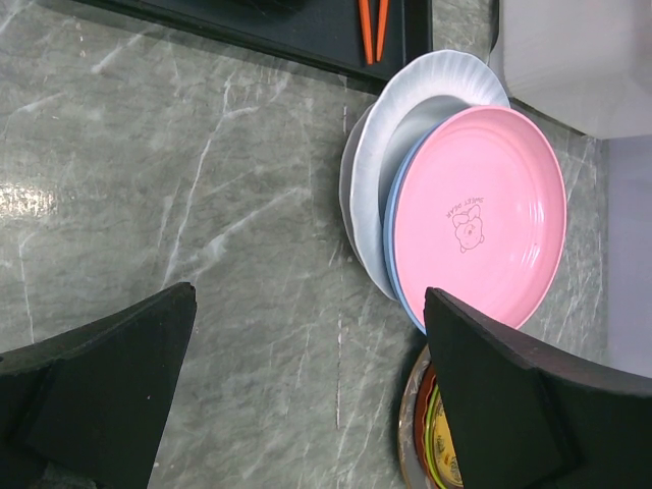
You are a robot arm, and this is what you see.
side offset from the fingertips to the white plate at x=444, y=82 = Right: 3.8 inches
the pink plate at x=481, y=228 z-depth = 13.9 inches
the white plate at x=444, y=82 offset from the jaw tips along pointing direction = 8.4 inches
